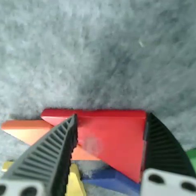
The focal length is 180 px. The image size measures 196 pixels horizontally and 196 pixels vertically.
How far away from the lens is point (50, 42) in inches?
3.59

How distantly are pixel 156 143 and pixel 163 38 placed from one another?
0.172 ft

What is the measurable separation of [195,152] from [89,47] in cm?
10.8

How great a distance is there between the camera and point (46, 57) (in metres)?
0.10

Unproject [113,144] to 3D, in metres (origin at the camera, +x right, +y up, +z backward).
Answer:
(0.011, -0.034, -0.132)

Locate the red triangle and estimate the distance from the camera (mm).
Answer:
[112,143], 131 mm

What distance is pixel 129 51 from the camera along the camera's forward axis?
91mm

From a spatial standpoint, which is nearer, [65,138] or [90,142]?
[65,138]

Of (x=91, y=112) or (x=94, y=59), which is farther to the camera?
(x=91, y=112)

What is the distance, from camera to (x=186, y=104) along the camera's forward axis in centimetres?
10.9

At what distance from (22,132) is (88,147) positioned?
0.153 feet

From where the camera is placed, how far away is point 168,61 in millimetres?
93

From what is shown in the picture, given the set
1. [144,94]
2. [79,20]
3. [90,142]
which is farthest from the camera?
[90,142]

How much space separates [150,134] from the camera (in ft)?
0.34

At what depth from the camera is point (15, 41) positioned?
92mm

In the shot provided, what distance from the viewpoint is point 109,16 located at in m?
0.08

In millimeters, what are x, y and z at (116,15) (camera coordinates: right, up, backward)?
(8, 36, -82)
